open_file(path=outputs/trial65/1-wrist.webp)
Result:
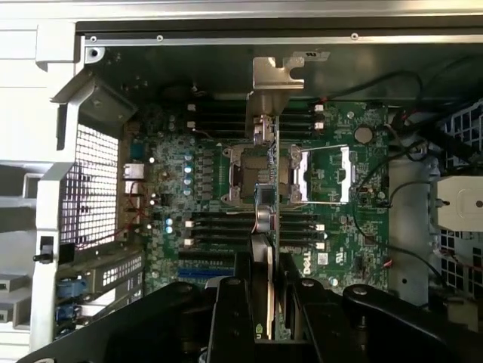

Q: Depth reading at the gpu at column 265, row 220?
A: About 15.4 cm
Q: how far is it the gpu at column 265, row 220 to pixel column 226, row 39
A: About 13.6 cm
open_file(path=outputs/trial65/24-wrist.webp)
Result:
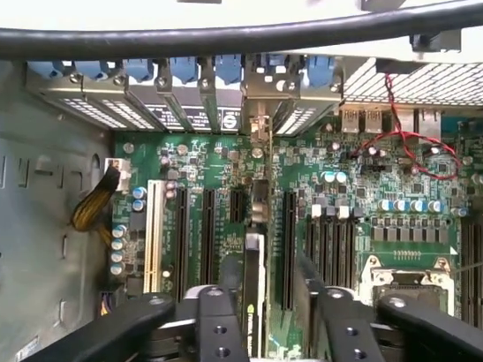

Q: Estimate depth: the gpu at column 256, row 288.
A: About 18.8 cm
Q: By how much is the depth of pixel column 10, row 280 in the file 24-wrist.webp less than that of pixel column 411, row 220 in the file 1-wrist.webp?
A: 18.8 cm
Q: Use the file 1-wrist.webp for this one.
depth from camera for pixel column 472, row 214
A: About 25.4 cm
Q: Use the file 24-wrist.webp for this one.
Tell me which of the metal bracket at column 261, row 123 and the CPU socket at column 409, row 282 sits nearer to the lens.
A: The metal bracket
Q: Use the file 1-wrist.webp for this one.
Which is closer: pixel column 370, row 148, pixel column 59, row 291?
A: Pixel column 59, row 291
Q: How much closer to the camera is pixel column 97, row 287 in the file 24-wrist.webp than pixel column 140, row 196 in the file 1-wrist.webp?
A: 8.9 cm
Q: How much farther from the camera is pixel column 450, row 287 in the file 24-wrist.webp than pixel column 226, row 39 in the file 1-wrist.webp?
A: 6.2 cm
